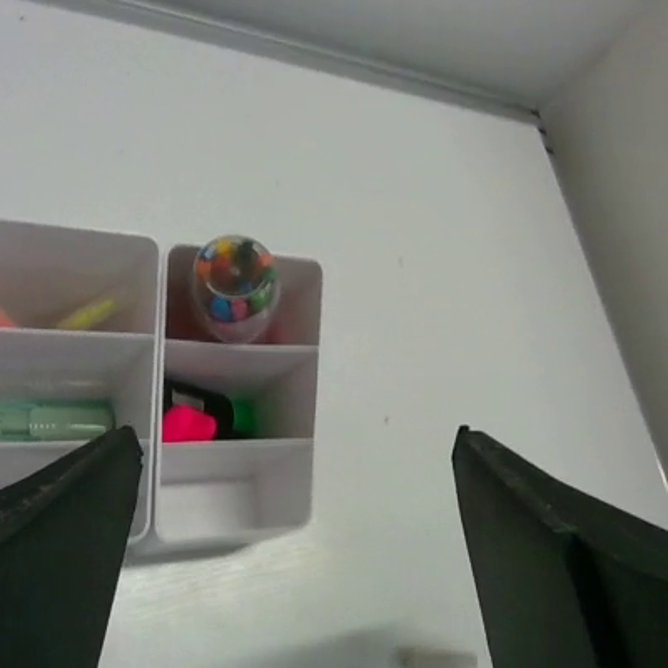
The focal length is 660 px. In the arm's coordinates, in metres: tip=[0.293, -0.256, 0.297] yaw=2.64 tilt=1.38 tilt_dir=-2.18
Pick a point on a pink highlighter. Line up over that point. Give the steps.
Pink highlighter: pixel (186, 425)
Spot straight below the gripper: (67, 605)
Offset right in the picture ≈ 0.033 m
Offset up in the picture ≈ 0.085 m
Picture right, in the arm's axes = (cos(yaw), sin(yaw)) = (cos(2.64), sin(2.64)) = (-0.877, 0.481)
Picture up, in the arm's axes = (-sin(yaw), cos(yaw)) = (-0.481, -0.877)
Move = offset right × picture right + offset up × picture up = 0.033 × (-0.877, 0.481) + 0.085 × (-0.481, -0.877) = (-0.070, -0.059) m
New position = tip + move = (0.293, -0.256) + (-0.070, -0.059) = (0.223, -0.315) m
Distance to move = √((-0.070)² + (-0.059)²) = 0.092 m
Lined up before moving (within 0.02 m)? 0.092 ≥ 0.02, so no
